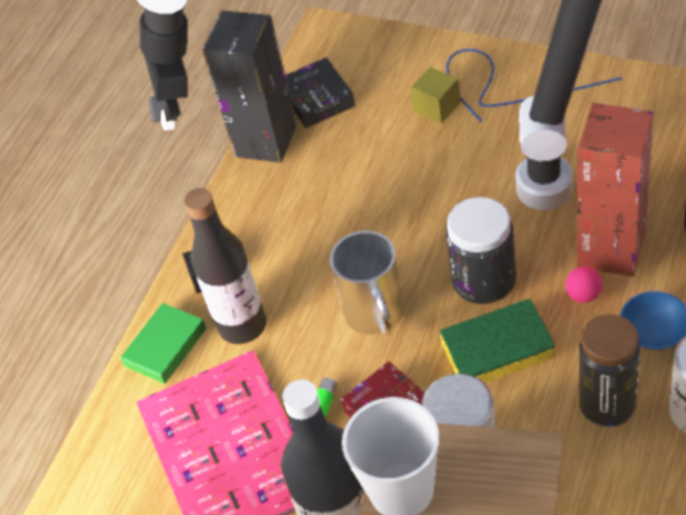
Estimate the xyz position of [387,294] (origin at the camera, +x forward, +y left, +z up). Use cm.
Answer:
(150.7, -5.1, -4.2)

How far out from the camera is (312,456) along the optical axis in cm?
120.2

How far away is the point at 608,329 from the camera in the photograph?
1.35 meters

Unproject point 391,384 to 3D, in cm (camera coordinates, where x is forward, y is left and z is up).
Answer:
(147.4, -5.5, -14.2)

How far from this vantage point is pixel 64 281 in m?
2.52

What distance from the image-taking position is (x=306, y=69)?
71.34 inches

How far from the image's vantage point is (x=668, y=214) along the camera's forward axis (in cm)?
160.4

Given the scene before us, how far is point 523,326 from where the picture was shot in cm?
150.0

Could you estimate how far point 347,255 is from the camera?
5.061ft

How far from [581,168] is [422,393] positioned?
0.30 m

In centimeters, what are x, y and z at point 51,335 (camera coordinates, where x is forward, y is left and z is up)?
(244.1, 53.0, -14.2)

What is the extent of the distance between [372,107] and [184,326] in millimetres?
421

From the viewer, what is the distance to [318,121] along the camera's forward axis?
1.78m

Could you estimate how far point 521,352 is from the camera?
1.48 m
